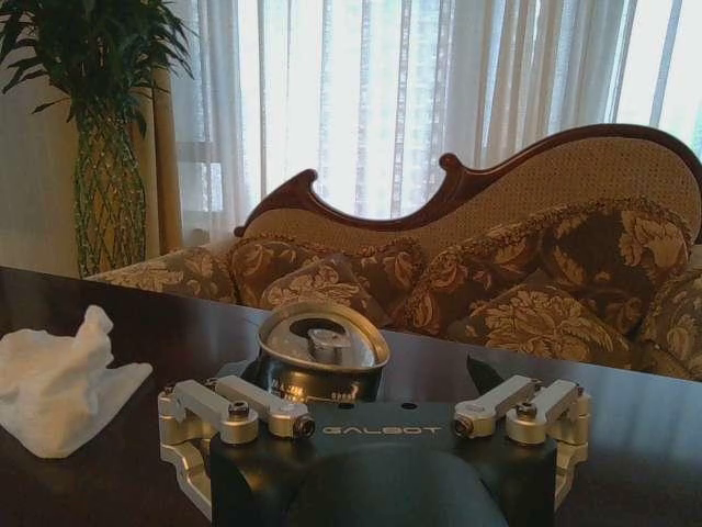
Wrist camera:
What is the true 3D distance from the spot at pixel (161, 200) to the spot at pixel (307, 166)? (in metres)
0.938 metres
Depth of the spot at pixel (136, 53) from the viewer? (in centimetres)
173.1 centimetres
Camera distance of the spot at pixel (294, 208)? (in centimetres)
172.6 centimetres
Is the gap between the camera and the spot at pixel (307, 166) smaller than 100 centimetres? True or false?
False
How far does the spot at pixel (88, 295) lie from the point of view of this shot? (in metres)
0.487 metres
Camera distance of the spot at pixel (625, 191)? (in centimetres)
127.2 centimetres
